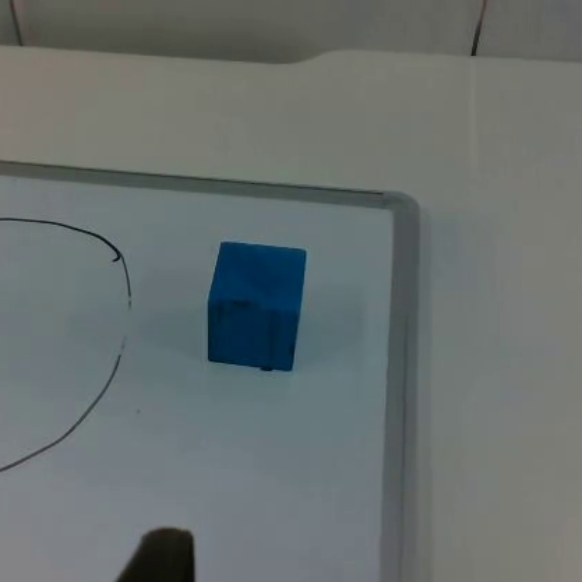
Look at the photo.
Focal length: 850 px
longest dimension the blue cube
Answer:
6.9 centimetres.
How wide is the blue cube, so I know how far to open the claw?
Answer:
4.9 centimetres.
